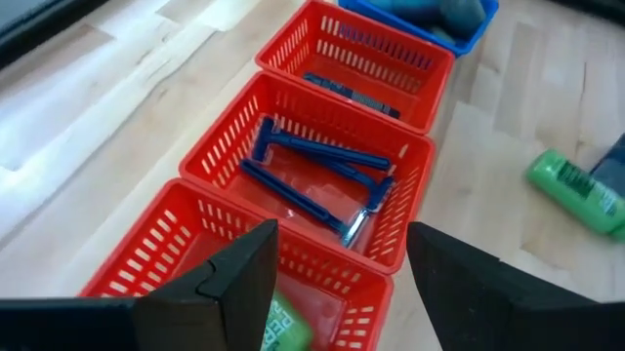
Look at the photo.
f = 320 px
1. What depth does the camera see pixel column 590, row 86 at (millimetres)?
381mm
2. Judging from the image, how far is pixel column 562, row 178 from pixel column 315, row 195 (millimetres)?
218mm
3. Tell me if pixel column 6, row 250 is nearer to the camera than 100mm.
no
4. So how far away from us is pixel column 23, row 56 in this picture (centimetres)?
30.7cm
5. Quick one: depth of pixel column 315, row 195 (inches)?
10.5in
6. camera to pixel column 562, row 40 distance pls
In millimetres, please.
422mm
